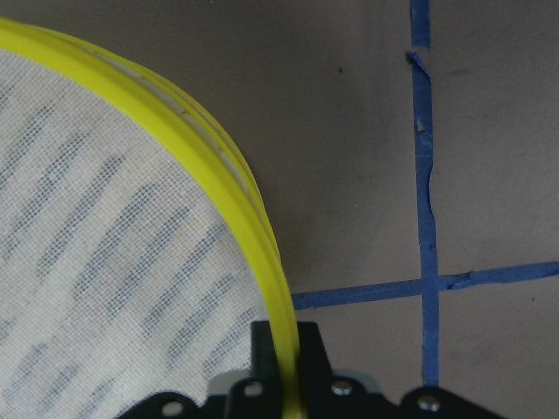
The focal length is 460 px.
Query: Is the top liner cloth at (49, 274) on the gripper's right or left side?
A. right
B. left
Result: B.
